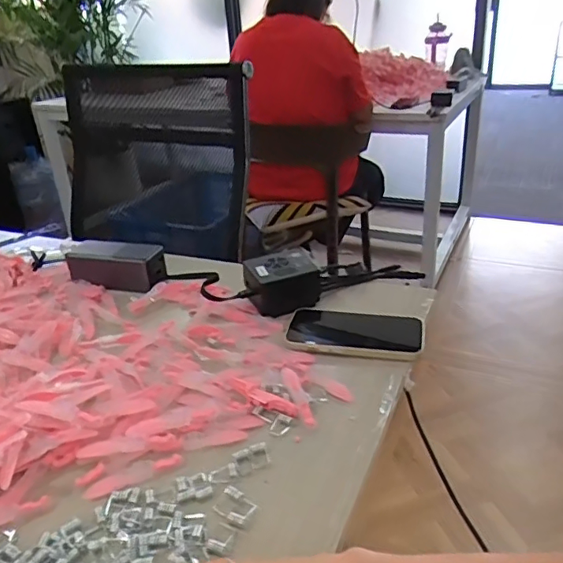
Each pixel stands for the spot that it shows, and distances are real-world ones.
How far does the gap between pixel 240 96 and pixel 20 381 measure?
672 mm

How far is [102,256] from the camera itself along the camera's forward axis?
69.0 centimetres

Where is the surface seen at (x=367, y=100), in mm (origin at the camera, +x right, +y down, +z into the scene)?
(265, -560, 1666)

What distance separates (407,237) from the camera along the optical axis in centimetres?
248.2

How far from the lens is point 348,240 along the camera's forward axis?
2.457 meters

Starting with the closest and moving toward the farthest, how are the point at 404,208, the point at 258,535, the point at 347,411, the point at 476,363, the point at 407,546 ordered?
the point at 258,535 < the point at 347,411 < the point at 407,546 < the point at 476,363 < the point at 404,208

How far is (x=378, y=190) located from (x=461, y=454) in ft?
3.225

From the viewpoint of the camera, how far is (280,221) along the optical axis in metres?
1.562

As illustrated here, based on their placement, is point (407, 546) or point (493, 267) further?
point (493, 267)

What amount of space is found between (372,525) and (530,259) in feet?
4.580

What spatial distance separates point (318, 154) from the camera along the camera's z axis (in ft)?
5.622

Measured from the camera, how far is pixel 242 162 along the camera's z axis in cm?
108.8

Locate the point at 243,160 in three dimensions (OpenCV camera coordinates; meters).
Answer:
(-0.077, -0.245, 1.089)

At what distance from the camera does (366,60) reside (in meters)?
1.843

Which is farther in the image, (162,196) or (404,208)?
(404,208)

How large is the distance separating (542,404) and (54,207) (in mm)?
2124

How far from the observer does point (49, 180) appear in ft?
7.967

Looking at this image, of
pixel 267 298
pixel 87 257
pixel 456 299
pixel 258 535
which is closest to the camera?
pixel 258 535

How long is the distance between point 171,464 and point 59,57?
93.26 inches

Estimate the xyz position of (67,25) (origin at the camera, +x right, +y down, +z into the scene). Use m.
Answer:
(-0.989, -1.182, 2.489)

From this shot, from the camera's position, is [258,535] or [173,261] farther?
[173,261]

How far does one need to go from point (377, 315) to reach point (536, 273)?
1.744 meters

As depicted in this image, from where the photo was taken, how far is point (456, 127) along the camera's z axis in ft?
8.565
